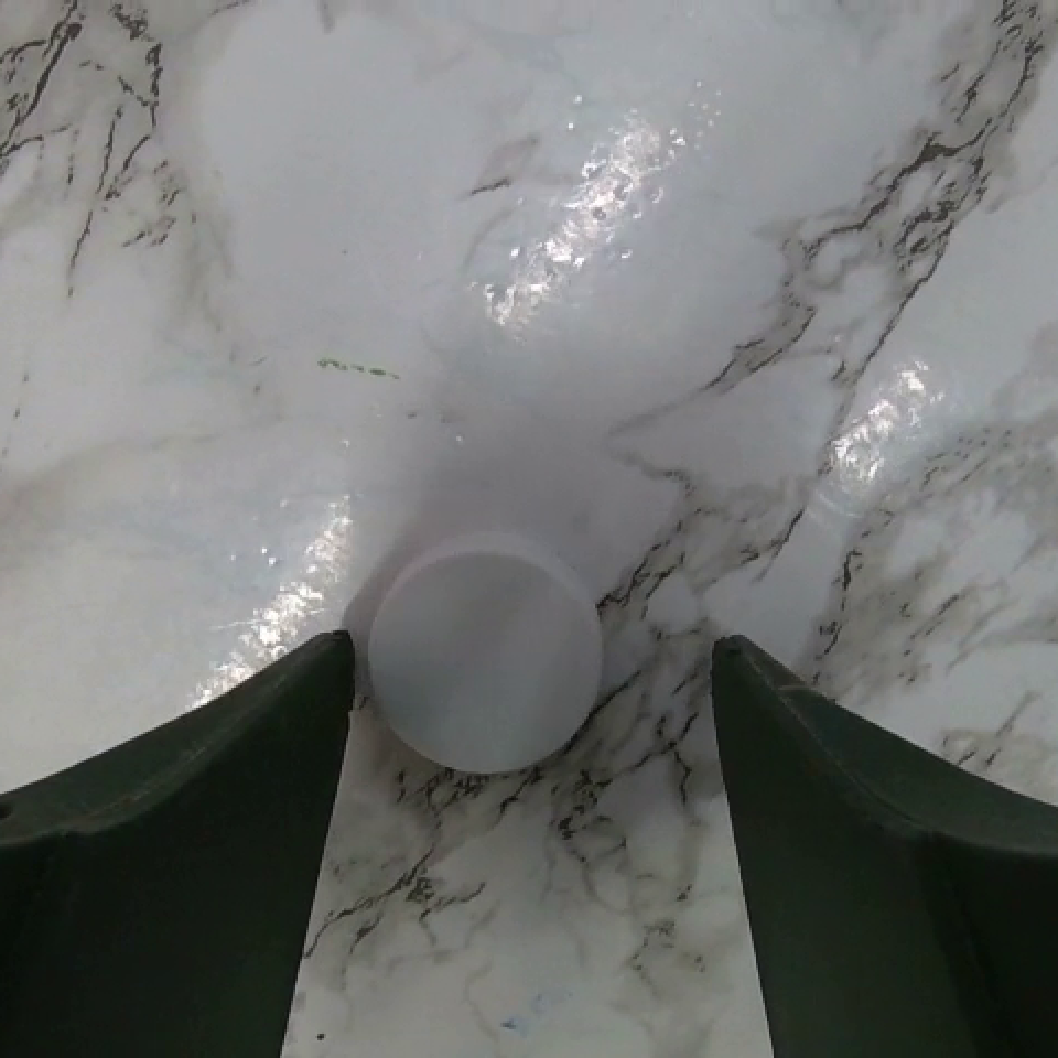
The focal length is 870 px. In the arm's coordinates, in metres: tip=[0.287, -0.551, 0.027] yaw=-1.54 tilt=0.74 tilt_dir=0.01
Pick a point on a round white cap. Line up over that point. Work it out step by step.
Round white cap: at (486, 655)
Going straight down, the gripper lands at: (531, 646)
Gap right in the image ≈ -0.008 m
Gap up in the image ≈ -0.002 m
Image right, in the arm's axes = (cos(yaw), sin(yaw)) = (cos(-1.54), sin(-1.54)) = (0.031, -1.000)
Image up, in the arm's axes = (-sin(yaw), cos(yaw)) = (1.000, 0.031)
Move = gap right × image right + gap up × image up = -0.008 × (0.031, -1.000) + (-0.002) × (1.000, 0.031) = (-0.002, 0.008) m
New position = tip + move = (0.287, -0.551) + (-0.002, 0.008) = (0.285, -0.543) m
Distance to move = √((-0.002)² + 0.008²) = 0.008 m
Lined up before the move (within 0.02 m)? 0.008 < 0.02, so yes
